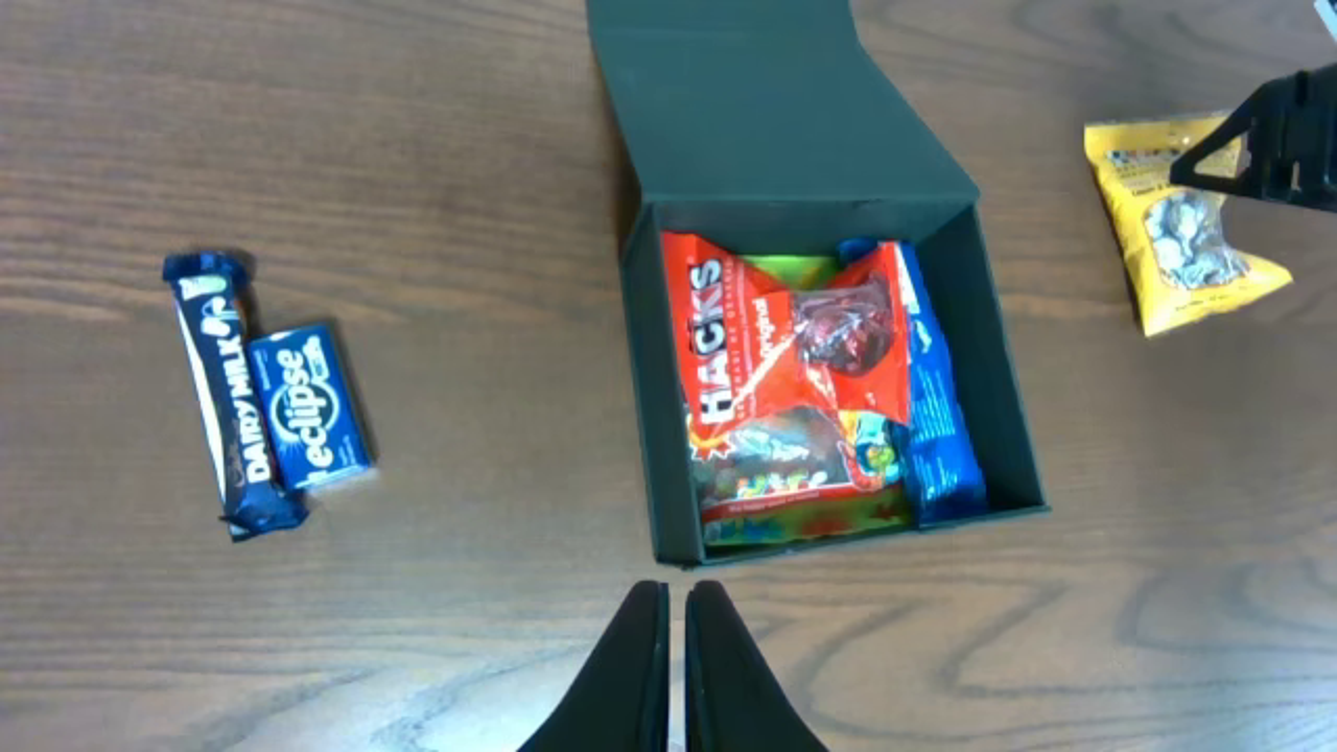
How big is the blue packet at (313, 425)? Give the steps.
Real size ≈ 7.9 cm
Edges: (287, 330), (329, 481)
Size in the image = √((329 − 287)² + (481 − 330)²) = 157 px
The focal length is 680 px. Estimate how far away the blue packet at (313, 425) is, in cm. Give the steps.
Distance from the camera = focal length × real size / size in the image = 680 × 7.9 / 157 = 34.2 cm
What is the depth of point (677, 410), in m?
0.327
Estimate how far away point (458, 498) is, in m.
0.364
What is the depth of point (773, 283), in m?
0.369
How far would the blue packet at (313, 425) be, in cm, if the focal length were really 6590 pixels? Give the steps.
Distance from the camera = focal length × real size / size in the image = 6590 × 7.9 / 157 = 331.6 cm
